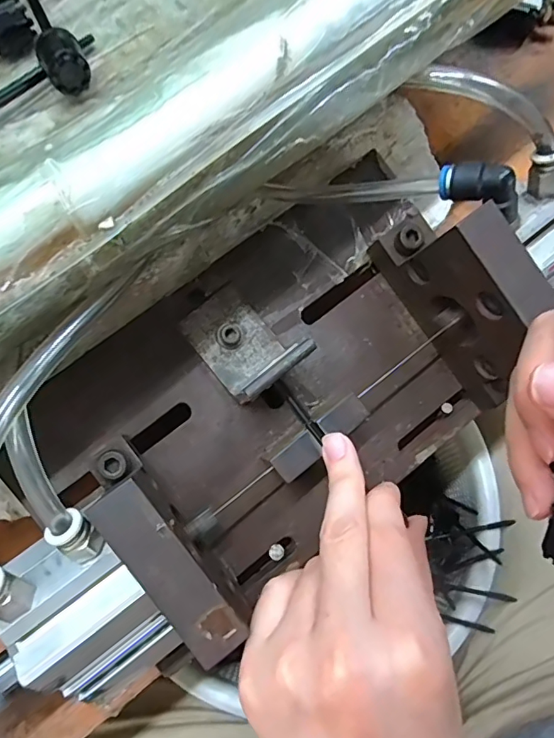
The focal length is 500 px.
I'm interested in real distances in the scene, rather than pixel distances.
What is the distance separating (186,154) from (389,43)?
90 mm

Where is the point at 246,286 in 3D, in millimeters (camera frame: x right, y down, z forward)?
(-16, -40, 253)

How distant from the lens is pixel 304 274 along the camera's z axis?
259mm

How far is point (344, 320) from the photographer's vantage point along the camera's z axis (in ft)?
0.857

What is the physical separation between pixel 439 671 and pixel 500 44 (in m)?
0.415

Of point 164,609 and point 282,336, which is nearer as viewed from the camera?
point 164,609

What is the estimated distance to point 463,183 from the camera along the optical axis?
0.212m

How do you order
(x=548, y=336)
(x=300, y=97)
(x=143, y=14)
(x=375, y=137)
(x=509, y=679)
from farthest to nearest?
(x=509, y=679)
(x=375, y=137)
(x=143, y=14)
(x=300, y=97)
(x=548, y=336)

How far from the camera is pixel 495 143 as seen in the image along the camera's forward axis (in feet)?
1.177

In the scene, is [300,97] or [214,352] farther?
[214,352]

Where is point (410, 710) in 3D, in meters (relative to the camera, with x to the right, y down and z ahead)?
(0.039, 0.100, 0.138)

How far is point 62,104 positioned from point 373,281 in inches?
6.25

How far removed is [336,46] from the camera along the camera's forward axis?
18.5cm

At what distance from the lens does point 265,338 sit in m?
0.247

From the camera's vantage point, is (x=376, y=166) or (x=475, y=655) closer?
(x=376, y=166)

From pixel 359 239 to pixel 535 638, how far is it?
34.2 centimetres

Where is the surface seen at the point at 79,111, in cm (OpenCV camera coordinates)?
(-7.0, -9.1, 18.3)

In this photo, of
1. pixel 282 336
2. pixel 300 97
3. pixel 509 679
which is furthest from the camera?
pixel 509 679

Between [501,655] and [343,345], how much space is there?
0.990 feet

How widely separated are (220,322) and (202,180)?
0.079 metres

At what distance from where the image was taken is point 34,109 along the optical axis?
0.186 m

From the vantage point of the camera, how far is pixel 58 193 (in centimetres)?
15.4

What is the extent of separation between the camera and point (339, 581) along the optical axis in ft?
0.530
